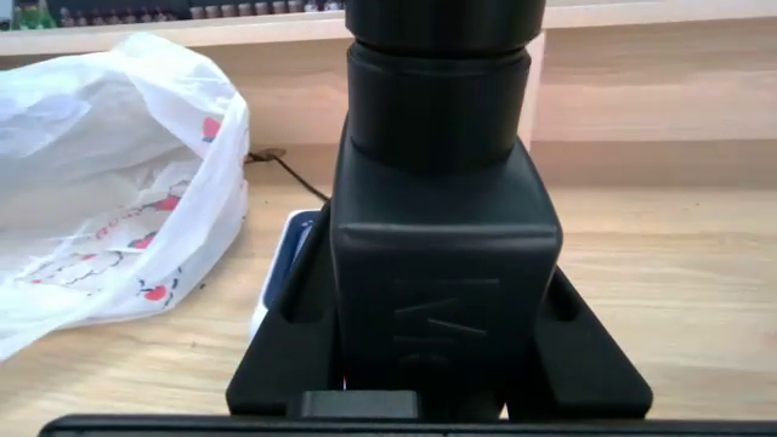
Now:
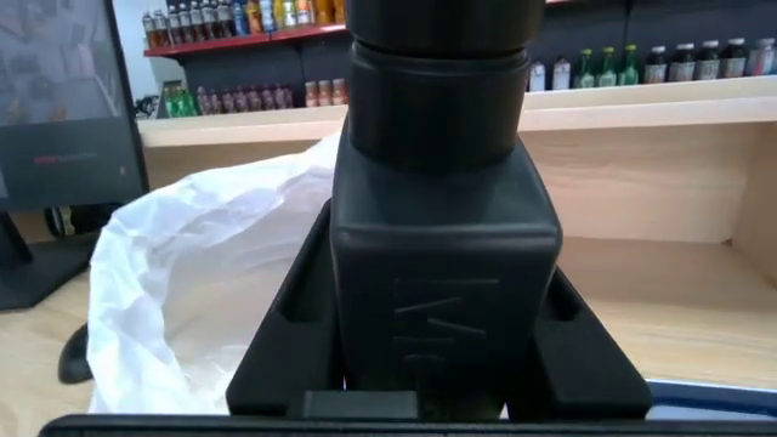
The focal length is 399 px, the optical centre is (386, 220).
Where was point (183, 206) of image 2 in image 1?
out of view
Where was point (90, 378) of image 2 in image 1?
out of view
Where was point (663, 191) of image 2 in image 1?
hidden
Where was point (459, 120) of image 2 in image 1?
on the gripper
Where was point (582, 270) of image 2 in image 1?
hidden
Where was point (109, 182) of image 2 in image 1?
out of view
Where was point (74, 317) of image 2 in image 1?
out of view
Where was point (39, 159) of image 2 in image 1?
out of view
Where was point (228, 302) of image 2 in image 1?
[52, 205]
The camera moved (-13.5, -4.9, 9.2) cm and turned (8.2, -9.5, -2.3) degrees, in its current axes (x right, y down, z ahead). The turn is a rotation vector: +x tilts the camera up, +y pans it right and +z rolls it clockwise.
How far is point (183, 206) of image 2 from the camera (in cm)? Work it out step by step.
Match in image 1: out of view, so can't triangulate
Depth ~ 35.6 cm
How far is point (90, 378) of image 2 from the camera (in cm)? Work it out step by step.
Match in image 1: out of view, so can't triangulate
Depth ~ 34.7 cm
